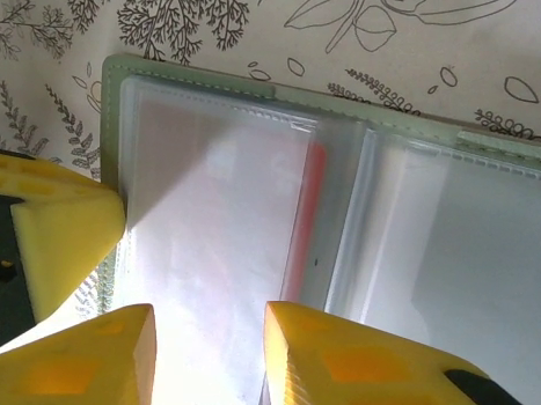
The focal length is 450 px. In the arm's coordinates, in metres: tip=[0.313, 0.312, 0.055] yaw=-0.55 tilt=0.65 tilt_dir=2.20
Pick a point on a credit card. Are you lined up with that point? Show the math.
Credit card: pixel (304, 222)
Spot straight below the gripper: (273, 271)
Gap right in the image ≈ 0.009 m
Gap up in the image ≈ 0.015 m
Image right, in the arm's axes = (cos(yaw), sin(yaw)) = (cos(-0.55), sin(-0.55)) = (0.853, -0.523)
Image up, in the arm's axes = (-sin(yaw), cos(yaw)) = (0.523, 0.853)
Move = gap right × image right + gap up × image up = 0.009 × (0.853, -0.523) + 0.015 × (0.523, 0.853) = (0.016, 0.008) m
New position = tip + move = (0.313, 0.312) + (0.016, 0.008) = (0.329, 0.320) m
Distance to move = √(0.016² + 0.008²) = 0.018 m
Lined up (within 0.02 m)? 0.018 < 0.02, so yes
